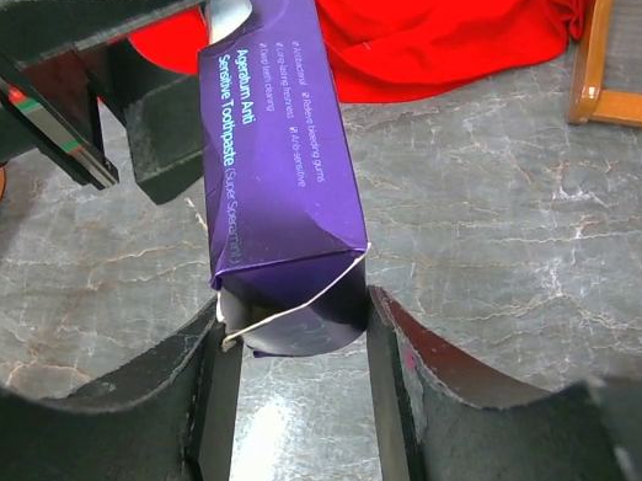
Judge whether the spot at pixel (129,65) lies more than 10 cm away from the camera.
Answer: Yes
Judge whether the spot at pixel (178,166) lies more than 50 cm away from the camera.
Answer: No
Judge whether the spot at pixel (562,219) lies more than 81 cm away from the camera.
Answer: No
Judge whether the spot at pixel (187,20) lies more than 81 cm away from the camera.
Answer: No
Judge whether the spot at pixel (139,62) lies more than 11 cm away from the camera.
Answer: Yes
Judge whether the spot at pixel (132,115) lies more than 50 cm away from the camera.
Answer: No
